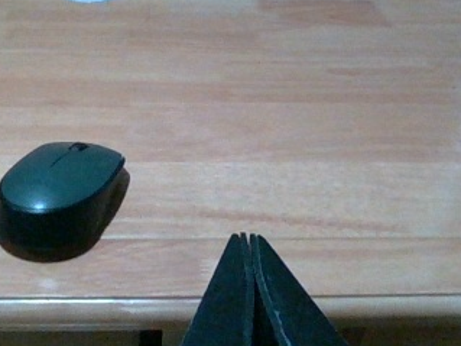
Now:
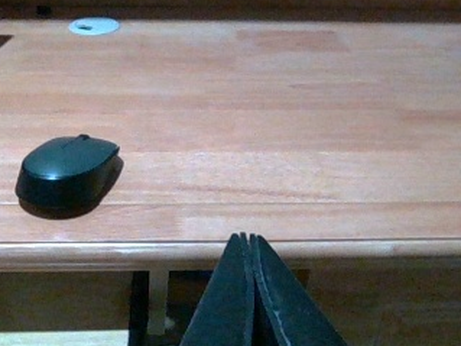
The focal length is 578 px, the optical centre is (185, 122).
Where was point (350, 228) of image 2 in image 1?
[425, 276]
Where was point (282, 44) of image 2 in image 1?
[312, 16]
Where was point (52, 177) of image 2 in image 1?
[39, 209]
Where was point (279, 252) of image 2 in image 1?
[336, 312]
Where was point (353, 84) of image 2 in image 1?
[402, 70]
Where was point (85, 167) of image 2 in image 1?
[81, 194]
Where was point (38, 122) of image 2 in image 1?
[23, 117]
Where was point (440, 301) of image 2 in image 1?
out of view
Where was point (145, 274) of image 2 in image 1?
[157, 334]
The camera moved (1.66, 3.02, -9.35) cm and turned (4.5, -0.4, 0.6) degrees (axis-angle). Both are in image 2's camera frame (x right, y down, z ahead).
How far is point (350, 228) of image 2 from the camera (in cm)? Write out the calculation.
In image 1: (425, 276)
Lens distortion: small
Without the rotation = (425, 276) rotated by (-4.5, 0.4, -0.6) degrees = (438, 324)
Shift in y = 324 - 228 = 96 px
Pixels from centre = 324 - 122 = 202 px
Depth = (focal length * move down - pixels from centre * move ahead) / shift = (578 * 3.02 - 202 * (-9.35)) / 96 = (1745.56 - (-1888.7)) / 96 = 3634.26 / 96 = 37.9 cm
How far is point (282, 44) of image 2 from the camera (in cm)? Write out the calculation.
In image 1: (312, 16)
Lens distortion: small
Without the rotation = (312, 16) rotated by (-4.5, 0.4, -0.6) degrees = (314, 61)
Shift in x = 314 - 282 = 32 px
Pixels from centre = 314 - 185 = 129 px
Depth = (focal length * move right - pixels from centre * move ahead) / shift = (578 * 1.66 - 129 * (-9.35)) / 32 = (959.48 - (-1206.15)) / 32 = 2165.63 / 32 = 67.7 cm
